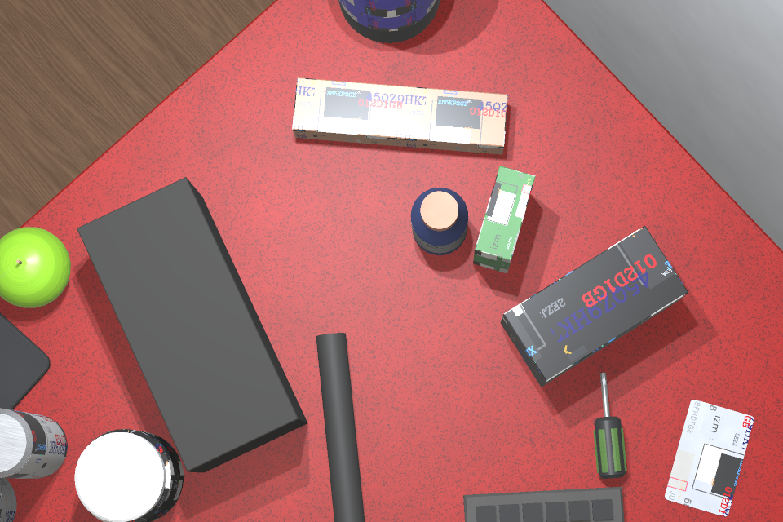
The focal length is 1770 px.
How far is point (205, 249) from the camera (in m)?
1.398
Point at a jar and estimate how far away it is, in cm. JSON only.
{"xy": [129, 476], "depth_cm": 138.2}
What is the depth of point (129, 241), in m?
1.401
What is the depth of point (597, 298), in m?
1.405
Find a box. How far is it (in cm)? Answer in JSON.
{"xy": [503, 219], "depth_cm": 140.6}
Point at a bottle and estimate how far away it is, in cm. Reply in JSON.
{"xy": [440, 221], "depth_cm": 139.6}
